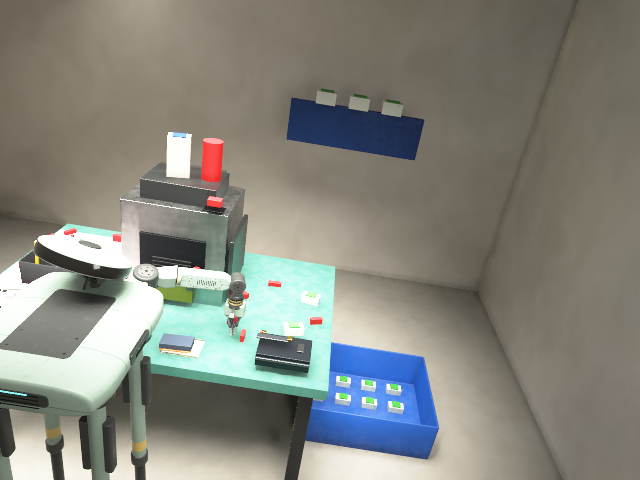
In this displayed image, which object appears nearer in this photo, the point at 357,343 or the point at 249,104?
the point at 357,343

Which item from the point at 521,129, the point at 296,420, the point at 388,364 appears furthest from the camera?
the point at 521,129

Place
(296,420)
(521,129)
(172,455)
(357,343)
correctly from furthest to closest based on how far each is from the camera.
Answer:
1. (521,129)
2. (357,343)
3. (172,455)
4. (296,420)

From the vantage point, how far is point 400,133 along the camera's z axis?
3249 millimetres

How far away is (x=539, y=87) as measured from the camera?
11.843ft

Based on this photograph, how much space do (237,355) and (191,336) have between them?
0.211 m

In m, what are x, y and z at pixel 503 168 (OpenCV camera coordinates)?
(1.486, -0.579, 3.889)

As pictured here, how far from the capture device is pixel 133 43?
11.942ft

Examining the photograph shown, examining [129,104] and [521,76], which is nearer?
[521,76]

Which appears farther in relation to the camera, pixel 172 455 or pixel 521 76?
pixel 521 76

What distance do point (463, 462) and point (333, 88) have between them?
270.0cm

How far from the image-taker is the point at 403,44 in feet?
11.601

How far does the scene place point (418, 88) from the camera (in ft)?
12.015

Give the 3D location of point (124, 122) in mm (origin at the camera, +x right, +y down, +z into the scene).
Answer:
(-1589, -955, 3904)

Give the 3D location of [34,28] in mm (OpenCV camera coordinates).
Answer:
(-2160, -1600, 3634)

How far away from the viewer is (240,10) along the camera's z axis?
11.485 ft

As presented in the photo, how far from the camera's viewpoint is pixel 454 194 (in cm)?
400.6

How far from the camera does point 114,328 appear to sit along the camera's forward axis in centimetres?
122.8

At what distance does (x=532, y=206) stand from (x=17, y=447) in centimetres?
349.0

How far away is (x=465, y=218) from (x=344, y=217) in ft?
3.378

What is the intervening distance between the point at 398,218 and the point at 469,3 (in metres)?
1.701

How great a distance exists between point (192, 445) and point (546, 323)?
2.247 metres

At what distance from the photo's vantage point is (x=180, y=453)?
7.903 ft
